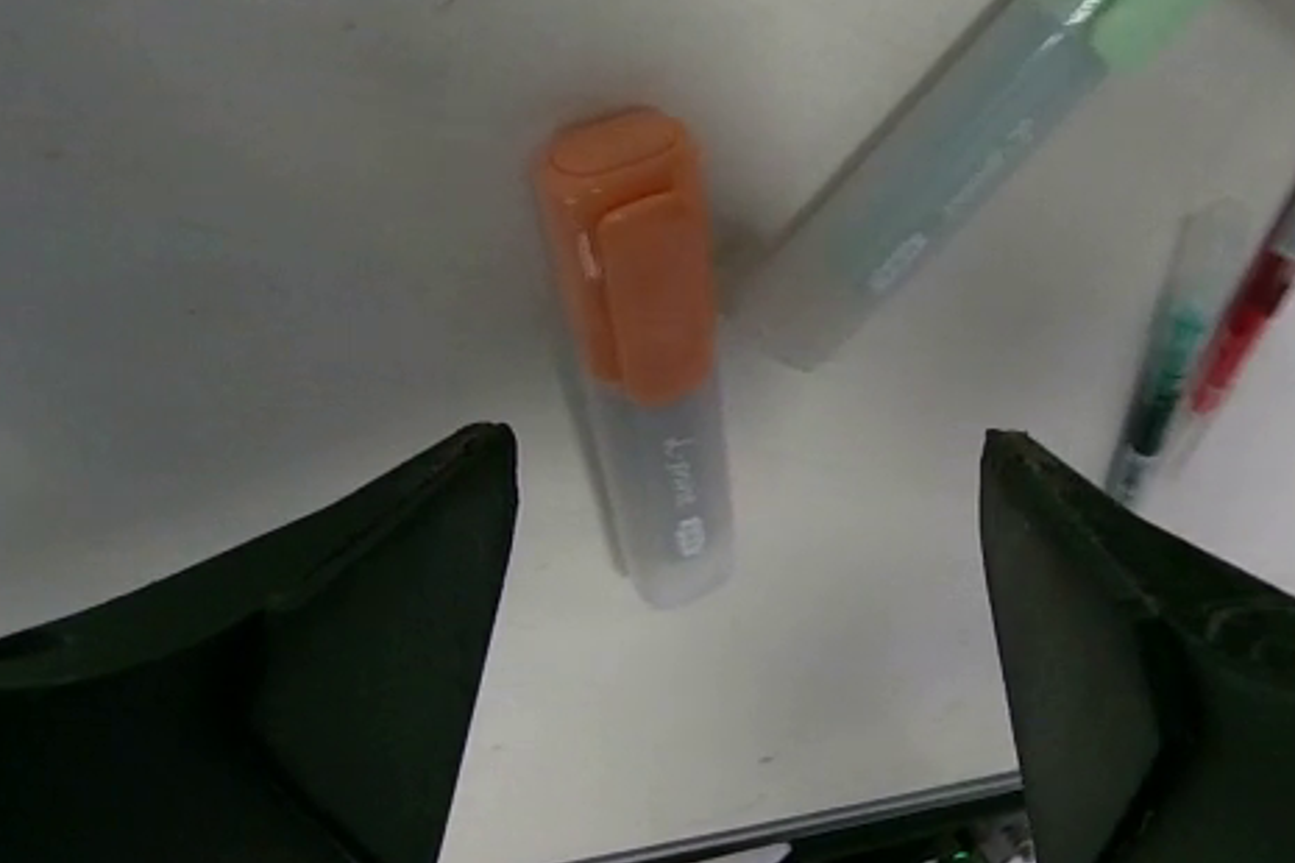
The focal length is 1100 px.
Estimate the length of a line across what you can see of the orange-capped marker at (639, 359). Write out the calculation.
Real span: about 2.1 cm
Endpoints: (586, 372), (714, 343)
Span in pixels = sqrt((714 - 586)^2 + (372 - 343)^2) = 131 px
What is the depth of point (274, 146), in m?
0.136
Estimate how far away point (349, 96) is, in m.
0.136
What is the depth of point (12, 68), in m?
0.116
